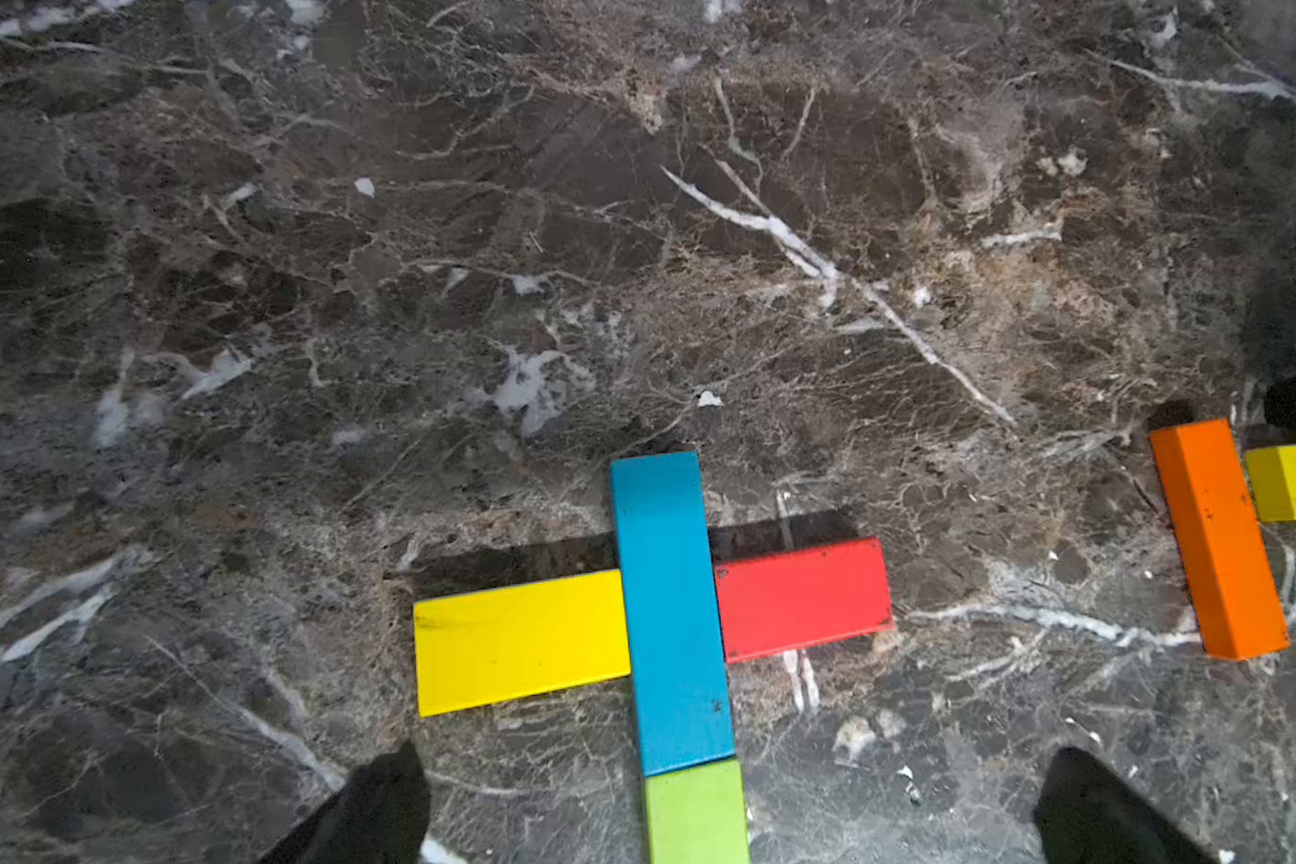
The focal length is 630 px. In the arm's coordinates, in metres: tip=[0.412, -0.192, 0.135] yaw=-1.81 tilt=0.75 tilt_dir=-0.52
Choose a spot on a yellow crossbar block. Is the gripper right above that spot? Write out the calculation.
Yellow crossbar block: pixel (533, 638)
Spot straight below the gripper: (637, 684)
Gap right in the picture ~ -0.031 m
Gap up in the picture ~ 0.013 m
Picture right, in the arm's axes = (cos(yaw), sin(yaw)) = (cos(-1.81), sin(-1.81)) = (-0.237, -0.972)
Picture up, in the arm's axes = (-sin(yaw), cos(yaw)) = (0.972, -0.237)
Move = gap right * picture right + gap up * picture up = -0.031 * (-0.237, -0.972) + 0.013 * (0.972, -0.237) = (0.020, 0.027) m
New position = tip + move = (0.412, -0.192) + (0.020, 0.027) = (0.432, -0.165) m
Distance to move = sqrt(0.020**2 + 0.027**2) = 0.034 m
Lined up (within 0.02 m)? 0.034 >= 0.02, so no
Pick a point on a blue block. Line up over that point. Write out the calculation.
Blue block: pixel (657, 494)
Spot straight below the gripper: (637, 684)
Gap right in the picture ~ 0.005 m
Gap up in the picture ~ 0.054 m
Picture right, in the arm's axes = (cos(yaw), sin(yaw)) = (cos(-1.81), sin(-1.81)) = (-0.237, -0.972)
Picture up, in the arm's axes = (-sin(yaw), cos(yaw)) = (0.972, -0.237)
Move = gap right * picture right + gap up * picture up = 0.005 * (-0.237, -0.972) + 0.054 * (0.972, -0.237) = (0.051, -0.018) m
New position = tip + move = (0.412, -0.192) + (0.051, -0.018) = (0.463, -0.210) m
Distance to move = sqrt(0.051**2 + (-0.018)**2) = 0.054 m
Lined up already (within 0.02 m)? 0.054 >= 0.02, so no
